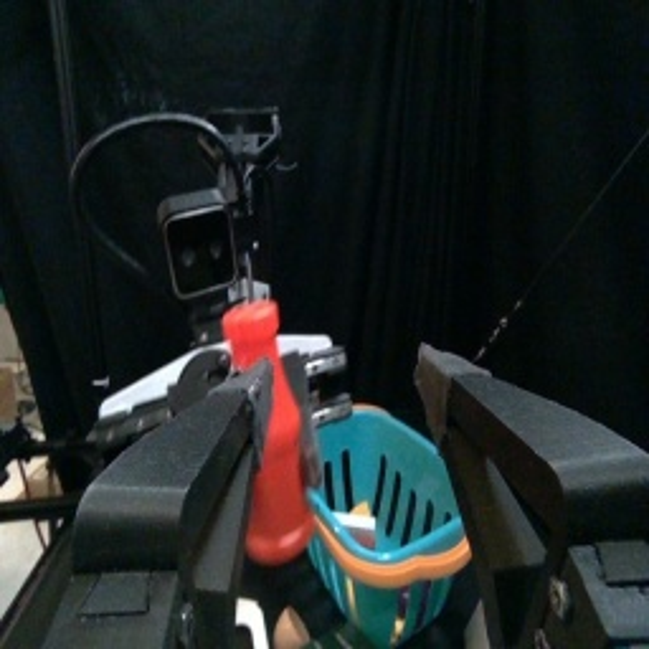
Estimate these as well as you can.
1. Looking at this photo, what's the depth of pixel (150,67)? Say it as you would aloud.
seventy centimetres
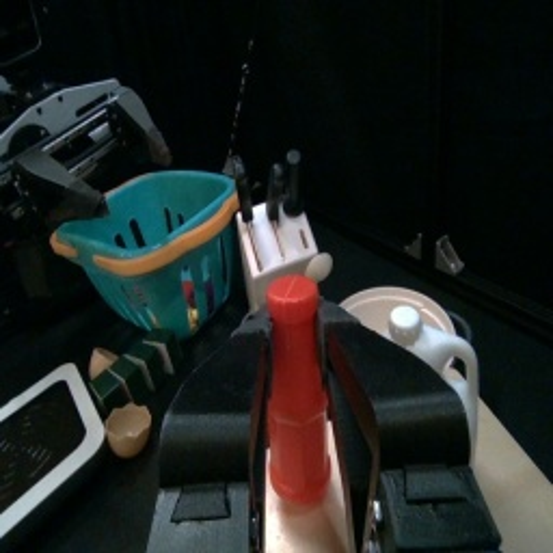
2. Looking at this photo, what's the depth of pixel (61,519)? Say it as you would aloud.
thirty centimetres
